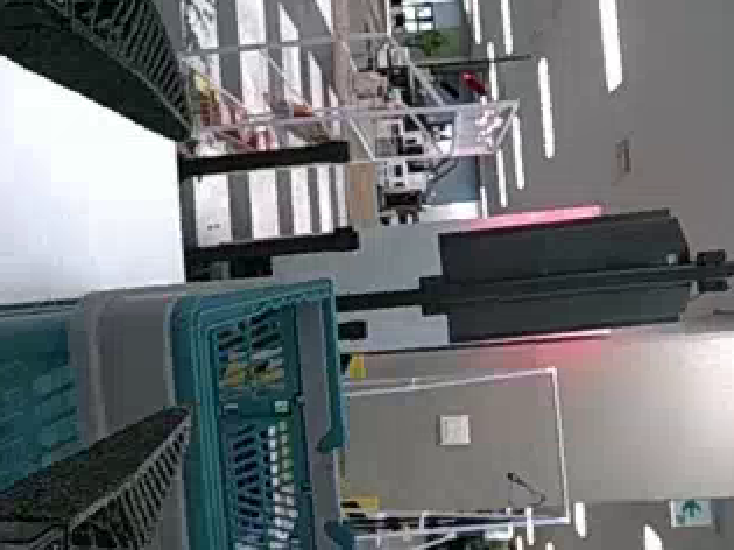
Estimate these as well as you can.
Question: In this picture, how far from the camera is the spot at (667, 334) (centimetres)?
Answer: 214.1 cm

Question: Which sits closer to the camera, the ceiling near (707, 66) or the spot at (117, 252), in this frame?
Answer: The spot at (117, 252)

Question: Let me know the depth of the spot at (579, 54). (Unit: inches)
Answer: 191.9 in

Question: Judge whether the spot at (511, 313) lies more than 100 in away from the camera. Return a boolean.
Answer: False

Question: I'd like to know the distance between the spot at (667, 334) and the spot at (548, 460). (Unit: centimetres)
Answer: 76.3 cm

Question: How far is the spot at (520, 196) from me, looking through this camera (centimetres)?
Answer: 681.0 cm

